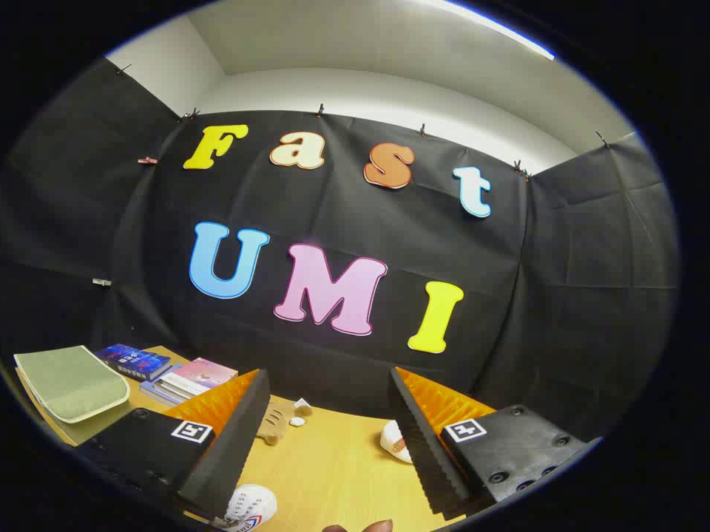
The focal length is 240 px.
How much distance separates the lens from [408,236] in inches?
33.05

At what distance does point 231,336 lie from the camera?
31.06 inches

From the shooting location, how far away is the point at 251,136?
0.87m

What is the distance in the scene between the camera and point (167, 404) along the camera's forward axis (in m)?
0.40

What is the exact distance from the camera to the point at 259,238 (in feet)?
2.69

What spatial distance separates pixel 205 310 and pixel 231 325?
5.21 inches

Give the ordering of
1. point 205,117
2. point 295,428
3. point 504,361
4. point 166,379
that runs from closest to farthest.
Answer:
point 166,379 < point 295,428 < point 504,361 < point 205,117

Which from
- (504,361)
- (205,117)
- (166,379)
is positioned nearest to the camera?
(166,379)

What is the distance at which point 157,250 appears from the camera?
0.82 metres

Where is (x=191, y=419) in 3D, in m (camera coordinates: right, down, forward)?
(-0.067, 0.074, 0.064)

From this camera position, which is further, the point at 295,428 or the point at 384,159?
the point at 384,159

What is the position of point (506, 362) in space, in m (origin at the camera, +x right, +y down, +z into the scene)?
(0.618, 0.429, 0.761)

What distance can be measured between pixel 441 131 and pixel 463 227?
22.01 inches

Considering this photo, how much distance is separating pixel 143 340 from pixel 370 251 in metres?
1.17

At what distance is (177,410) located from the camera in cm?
6.7

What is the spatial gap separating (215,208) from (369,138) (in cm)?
70.9

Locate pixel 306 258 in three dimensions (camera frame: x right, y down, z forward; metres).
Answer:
(-0.165, -0.028, 0.817)

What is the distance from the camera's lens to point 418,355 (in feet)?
2.63

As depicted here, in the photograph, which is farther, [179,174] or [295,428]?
[179,174]

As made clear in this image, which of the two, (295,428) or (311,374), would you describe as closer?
(295,428)

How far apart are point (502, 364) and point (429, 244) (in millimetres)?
630

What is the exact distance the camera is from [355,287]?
81.4cm

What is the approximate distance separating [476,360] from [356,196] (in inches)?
33.90
